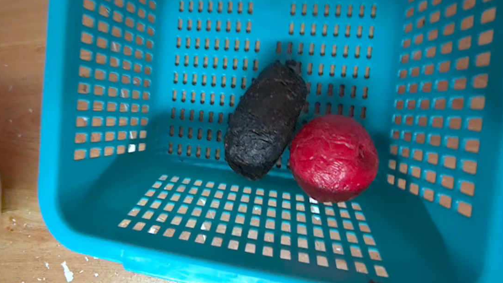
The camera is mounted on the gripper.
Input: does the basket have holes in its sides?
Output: yes, the sides of the basket are full of small holes.
Input: What is the length of the dark avocado near (264, 120) at its widest or tallest, whichever is longer?
Output: approx. 8.7 cm
Input: The dark avocado near (264, 120) width?
Output: approx. 4.9 cm
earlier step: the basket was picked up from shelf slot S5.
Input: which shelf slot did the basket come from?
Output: slot S5
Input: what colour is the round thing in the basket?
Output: red
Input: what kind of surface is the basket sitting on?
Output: a brown, wood-look surface
Input: How wide does the red fruit near (334, 159) measure?
Output: approx. 5.8 cm
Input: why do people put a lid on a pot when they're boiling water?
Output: it keeps the heat in so the water boils faster.
